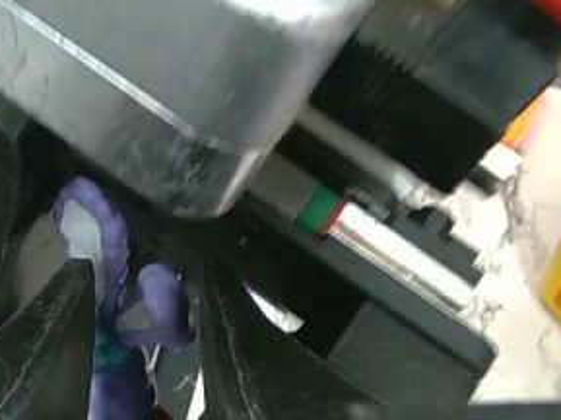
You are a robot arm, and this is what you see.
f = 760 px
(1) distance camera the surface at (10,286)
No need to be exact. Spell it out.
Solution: Fifteen centimetres
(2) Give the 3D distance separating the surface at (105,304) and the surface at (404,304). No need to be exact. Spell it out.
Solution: Six centimetres
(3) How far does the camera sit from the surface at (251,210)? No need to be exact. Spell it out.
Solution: Twelve centimetres
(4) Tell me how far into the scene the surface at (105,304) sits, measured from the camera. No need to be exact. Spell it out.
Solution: Fifteen centimetres
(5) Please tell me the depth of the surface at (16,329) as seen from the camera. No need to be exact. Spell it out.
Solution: Ten centimetres
